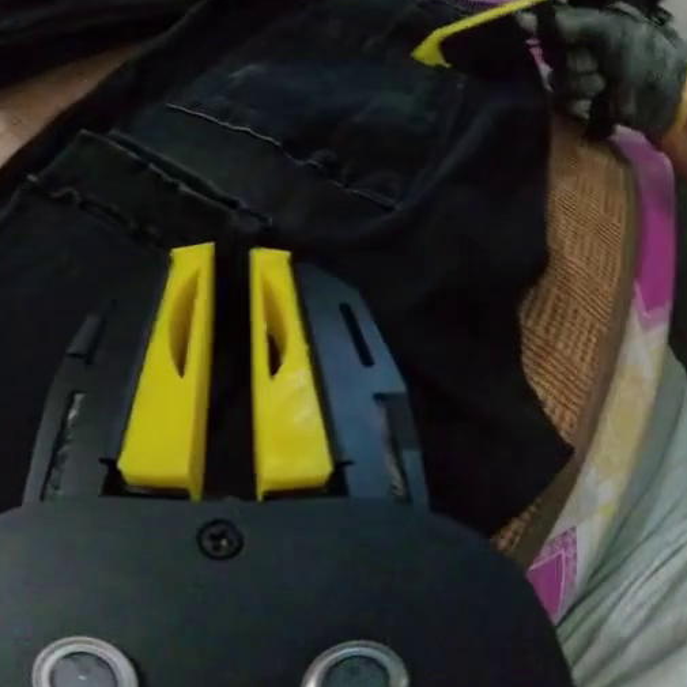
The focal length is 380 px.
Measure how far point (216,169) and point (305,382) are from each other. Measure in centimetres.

about 15.9 centimetres

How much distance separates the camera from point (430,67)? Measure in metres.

about 0.241 metres

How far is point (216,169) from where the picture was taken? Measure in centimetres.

about 18.8 centimetres

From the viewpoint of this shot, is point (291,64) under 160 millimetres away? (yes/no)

no

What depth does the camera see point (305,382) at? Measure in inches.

about 3.3 inches

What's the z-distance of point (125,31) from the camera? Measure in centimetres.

about 21.5 centimetres

